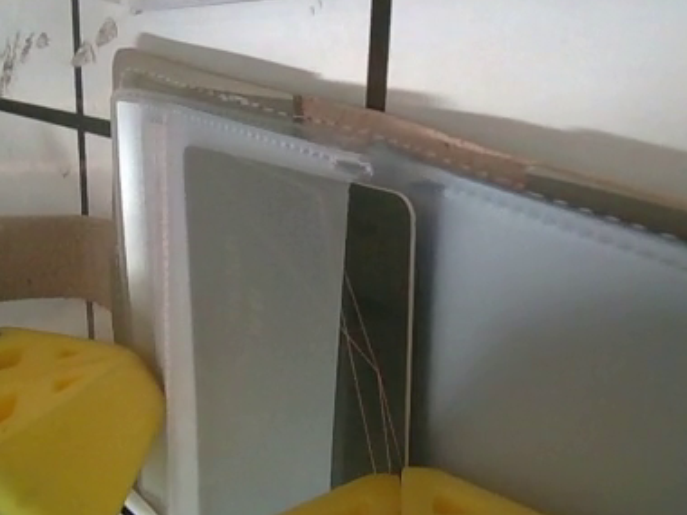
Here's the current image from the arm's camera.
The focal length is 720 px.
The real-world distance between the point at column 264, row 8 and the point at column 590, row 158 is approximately 6.3 cm.
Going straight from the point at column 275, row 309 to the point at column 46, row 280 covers 7.6 cm.
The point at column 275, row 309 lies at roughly 11.4 cm from the camera.
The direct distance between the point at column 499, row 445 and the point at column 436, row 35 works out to 5.3 cm.
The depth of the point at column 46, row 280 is 16.5 cm.
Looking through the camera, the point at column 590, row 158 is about 7.8 cm away.
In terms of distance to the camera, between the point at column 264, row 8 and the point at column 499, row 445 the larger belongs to the point at column 264, row 8.
